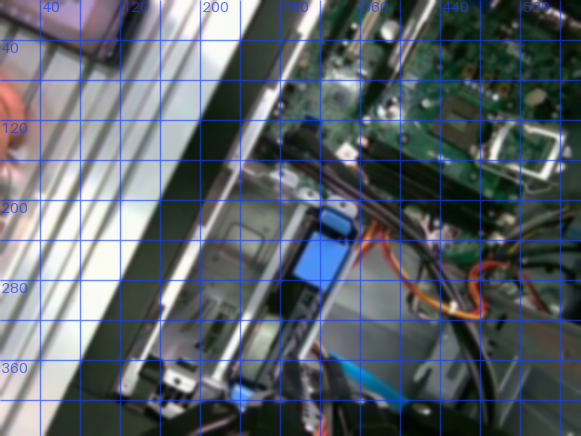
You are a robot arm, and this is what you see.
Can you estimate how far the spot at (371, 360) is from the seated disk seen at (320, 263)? 8.2 inches
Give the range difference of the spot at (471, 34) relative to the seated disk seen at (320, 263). 5.4 inches
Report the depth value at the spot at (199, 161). 6.8 inches
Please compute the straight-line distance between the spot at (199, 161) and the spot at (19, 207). 10.8 inches
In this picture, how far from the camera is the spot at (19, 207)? 13.5 inches
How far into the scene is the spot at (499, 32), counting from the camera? 13.0 inches
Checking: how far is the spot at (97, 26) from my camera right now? 12.8 inches
